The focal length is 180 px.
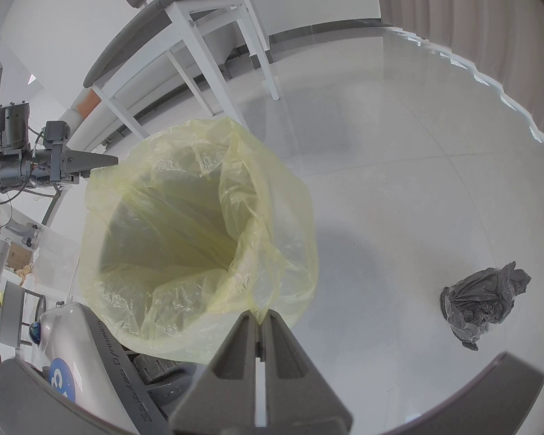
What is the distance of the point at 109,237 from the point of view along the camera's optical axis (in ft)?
0.527

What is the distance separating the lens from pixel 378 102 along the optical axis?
488 mm

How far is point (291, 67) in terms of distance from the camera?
0.821 meters

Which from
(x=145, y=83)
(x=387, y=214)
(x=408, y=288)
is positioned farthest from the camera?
(x=145, y=83)

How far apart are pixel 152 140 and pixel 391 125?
0.581 meters

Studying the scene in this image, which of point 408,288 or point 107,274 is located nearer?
point 107,274

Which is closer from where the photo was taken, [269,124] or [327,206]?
[327,206]

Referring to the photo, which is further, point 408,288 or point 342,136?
point 342,136

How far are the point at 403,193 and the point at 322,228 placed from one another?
198 millimetres

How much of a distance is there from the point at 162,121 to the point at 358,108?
1271 millimetres

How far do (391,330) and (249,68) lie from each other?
1.528 m

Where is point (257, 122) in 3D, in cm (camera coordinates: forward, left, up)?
(61.4, 5.1, 35.7)

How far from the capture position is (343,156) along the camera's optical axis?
0.424m

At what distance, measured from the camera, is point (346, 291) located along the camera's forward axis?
287 mm

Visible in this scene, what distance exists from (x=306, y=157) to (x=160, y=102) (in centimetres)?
178.3

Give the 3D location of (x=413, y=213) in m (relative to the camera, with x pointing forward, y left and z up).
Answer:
(0.307, -0.287, 0.008)

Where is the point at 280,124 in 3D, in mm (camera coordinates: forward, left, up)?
(563, -33, 314)

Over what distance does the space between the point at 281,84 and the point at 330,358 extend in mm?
1002

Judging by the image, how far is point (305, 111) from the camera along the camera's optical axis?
22.09 inches

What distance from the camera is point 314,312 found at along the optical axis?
285 millimetres

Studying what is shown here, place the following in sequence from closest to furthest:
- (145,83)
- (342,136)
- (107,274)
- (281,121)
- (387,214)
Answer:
(107,274), (387,214), (342,136), (281,121), (145,83)

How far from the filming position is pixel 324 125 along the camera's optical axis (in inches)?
19.60

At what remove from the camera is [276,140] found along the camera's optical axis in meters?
0.529
